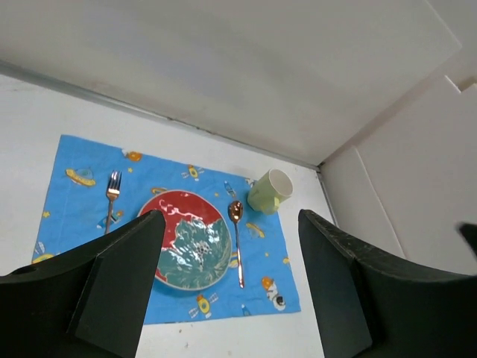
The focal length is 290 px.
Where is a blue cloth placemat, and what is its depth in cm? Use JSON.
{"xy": [75, 210], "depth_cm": 51.7}
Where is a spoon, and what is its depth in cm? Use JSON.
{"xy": [235, 208], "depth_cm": 73.1}
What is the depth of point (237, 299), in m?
0.612
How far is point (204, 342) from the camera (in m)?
0.531
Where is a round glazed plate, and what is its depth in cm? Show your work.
Position in the image: (194, 259)
Edges: (175, 190), (202, 289)
Apparent span = sqrt((202 - 175)^2 + (289 - 190)^2) = 103 px
True span ≈ 21.3 cm
Distance = focal length * true span / apparent span = 290 * 21.3 / 103 = 60.0 cm
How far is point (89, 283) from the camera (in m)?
0.078
